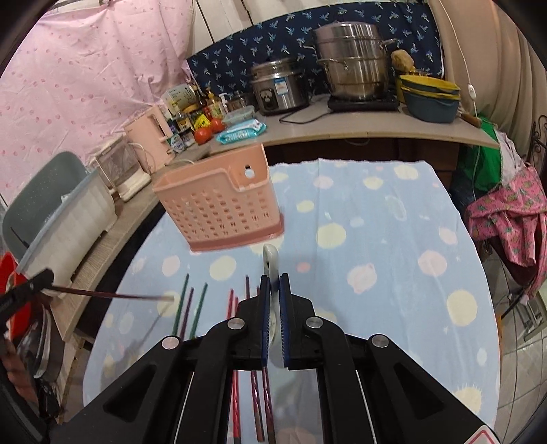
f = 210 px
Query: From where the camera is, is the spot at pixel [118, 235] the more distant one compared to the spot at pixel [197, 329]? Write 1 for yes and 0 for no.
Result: 1
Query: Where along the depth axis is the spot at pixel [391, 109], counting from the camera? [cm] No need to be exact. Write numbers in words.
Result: Sixty-one centimetres
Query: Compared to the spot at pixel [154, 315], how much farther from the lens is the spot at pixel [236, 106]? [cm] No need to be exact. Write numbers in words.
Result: Seventy-one centimetres
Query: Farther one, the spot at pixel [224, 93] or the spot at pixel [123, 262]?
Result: The spot at pixel [224, 93]
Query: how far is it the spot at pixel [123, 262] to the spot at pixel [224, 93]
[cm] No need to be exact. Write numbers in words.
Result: One hundred eleven centimetres
